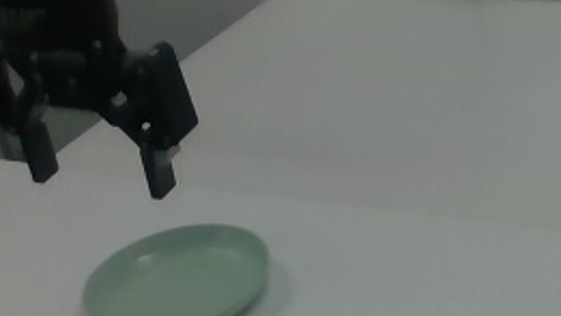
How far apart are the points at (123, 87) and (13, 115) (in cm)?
7.8
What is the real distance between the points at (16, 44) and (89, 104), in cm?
5.9
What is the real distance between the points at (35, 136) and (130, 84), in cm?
8.5
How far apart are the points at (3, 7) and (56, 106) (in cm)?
8.4
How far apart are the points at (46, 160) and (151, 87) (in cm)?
13.1
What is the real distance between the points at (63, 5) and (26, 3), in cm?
2.1
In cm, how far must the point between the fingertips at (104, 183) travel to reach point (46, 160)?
4.5
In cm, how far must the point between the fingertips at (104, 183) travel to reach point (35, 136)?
5.4
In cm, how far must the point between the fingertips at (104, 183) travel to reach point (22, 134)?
6.1
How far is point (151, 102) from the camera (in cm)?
80.7
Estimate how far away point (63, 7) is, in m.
0.77
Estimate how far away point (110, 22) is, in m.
0.80
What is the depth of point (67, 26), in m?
0.78
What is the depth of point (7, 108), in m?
0.87
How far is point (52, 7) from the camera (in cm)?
76.7
